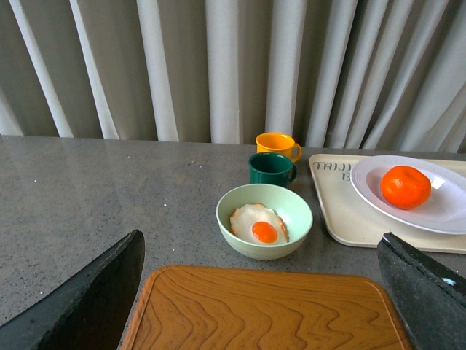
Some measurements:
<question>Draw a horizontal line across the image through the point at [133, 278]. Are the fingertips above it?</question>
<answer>Yes.</answer>
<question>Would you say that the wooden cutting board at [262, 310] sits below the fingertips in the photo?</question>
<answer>Yes.</answer>
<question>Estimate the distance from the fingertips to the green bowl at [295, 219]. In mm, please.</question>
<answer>Looks like 337 millimeters.</answer>
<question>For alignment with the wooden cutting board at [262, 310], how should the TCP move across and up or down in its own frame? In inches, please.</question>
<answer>Shift 1.0 inches right and 8.6 inches down.</answer>
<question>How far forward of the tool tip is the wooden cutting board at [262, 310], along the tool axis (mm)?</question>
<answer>About 129 millimeters, forward only.</answer>
